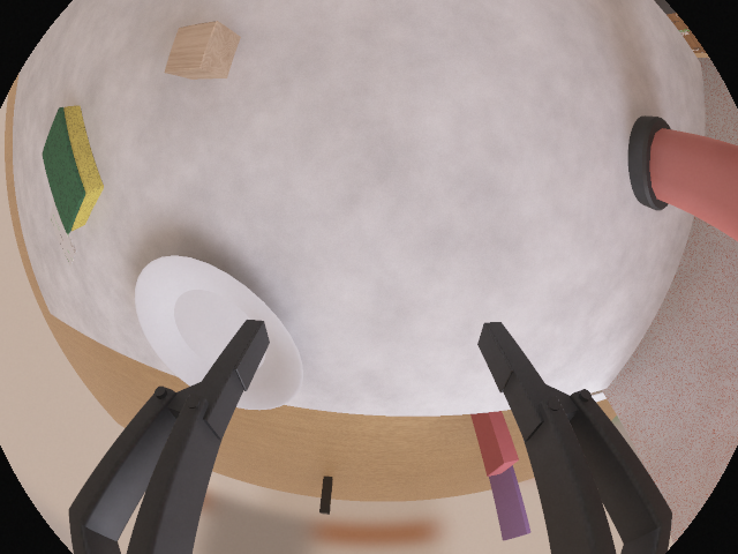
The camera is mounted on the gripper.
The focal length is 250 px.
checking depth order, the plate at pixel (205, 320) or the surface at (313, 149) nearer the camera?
That's the surface at (313, 149).

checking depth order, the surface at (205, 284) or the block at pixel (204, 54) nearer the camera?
That's the block at pixel (204, 54).

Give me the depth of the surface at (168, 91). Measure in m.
Approximately 0.105 meters.

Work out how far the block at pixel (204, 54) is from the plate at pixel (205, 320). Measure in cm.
Approximately 20.4 centimeters.

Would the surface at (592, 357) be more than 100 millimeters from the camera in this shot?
yes

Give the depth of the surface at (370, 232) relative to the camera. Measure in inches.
6.2 inches.

